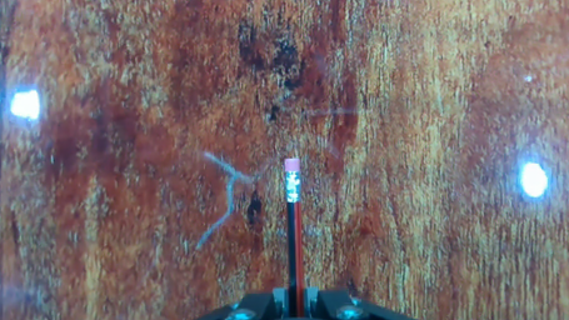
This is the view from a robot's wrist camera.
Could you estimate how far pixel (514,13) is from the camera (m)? 0.306m
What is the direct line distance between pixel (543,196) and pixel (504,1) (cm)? 11.0cm
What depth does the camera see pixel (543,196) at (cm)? 31.2cm
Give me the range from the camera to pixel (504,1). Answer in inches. 12.0in
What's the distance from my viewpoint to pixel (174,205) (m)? 0.320m
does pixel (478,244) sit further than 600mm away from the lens no
